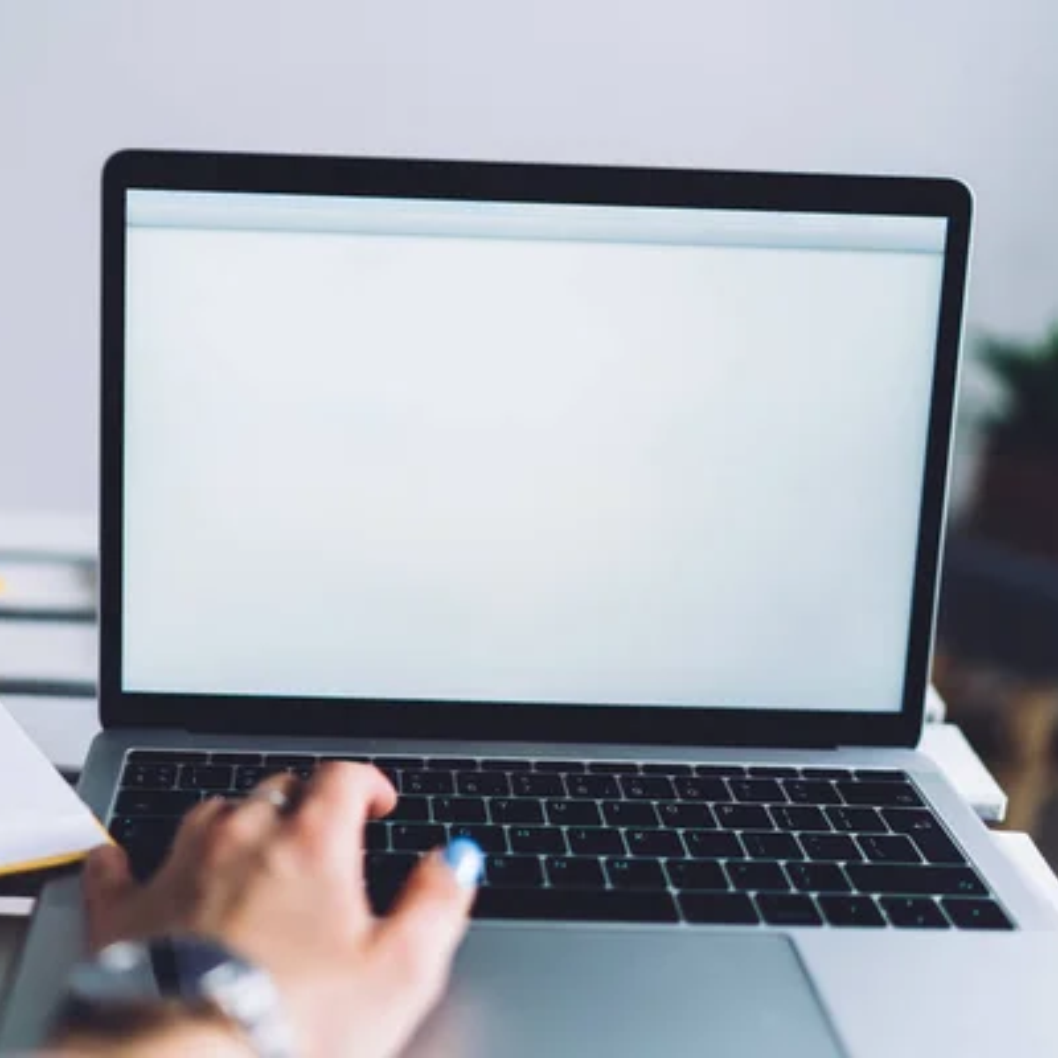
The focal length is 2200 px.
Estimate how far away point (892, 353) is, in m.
0.771
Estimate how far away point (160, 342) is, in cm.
76.7
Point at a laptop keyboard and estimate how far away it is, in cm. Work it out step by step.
Pixel: (625, 837)
Endpoints: (117, 797), (974, 868)
Span in pixels = sqrt((974 - 117)^2 + (868 - 797)^2) = 860 px
Real span ≈ 27.9 cm
Depth = focal length * real span / span in pixels = 2200 * 27.9 / 860 = 71.4 cm
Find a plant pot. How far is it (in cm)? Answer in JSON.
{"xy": [1051, 501], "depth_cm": 157.9}
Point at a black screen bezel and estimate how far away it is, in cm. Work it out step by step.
Pixel: (527, 191)
Endpoints: (107, 445), (948, 437)
Span in pixels = sqrt((948 - 107)^2 + (445 - 437)^2) = 841 px
Real span ≈ 29.2 cm
Depth = focal length * real span / span in pixels = 2200 * 29.2 / 841 = 76.4 cm
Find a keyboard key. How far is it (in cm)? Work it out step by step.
Pixel: (577, 905)
Endpoints: (477, 903), (678, 911)
Span in pixels = sqrt((678 - 477)^2 + (911 - 903)^2) = 201 px
Real span ≈ 6.2 cm
Depth = focal length * real span / span in pixels = 2200 * 6.2 / 201 = 67.9 cm
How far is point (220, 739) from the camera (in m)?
0.771
